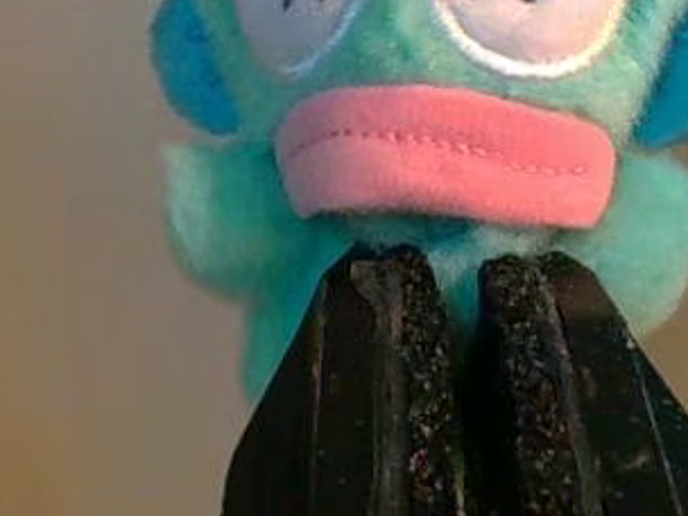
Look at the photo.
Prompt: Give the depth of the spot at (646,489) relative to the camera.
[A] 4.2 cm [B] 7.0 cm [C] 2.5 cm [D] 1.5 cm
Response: [B]

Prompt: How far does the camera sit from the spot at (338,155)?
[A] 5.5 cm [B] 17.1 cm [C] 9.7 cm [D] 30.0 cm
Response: [C]

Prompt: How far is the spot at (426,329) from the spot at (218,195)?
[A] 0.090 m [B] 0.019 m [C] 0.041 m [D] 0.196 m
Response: [C]

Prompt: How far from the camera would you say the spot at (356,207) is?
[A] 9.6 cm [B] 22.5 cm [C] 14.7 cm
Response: [A]

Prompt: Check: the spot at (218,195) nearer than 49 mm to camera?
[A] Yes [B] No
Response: [B]

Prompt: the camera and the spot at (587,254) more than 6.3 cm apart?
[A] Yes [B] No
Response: [A]

